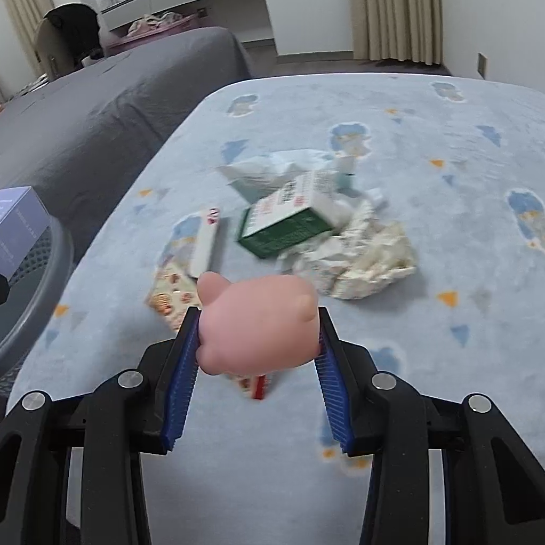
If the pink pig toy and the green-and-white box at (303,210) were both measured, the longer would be the green-and-white box.
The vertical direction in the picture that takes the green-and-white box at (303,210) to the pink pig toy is down.
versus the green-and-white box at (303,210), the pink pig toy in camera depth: closer
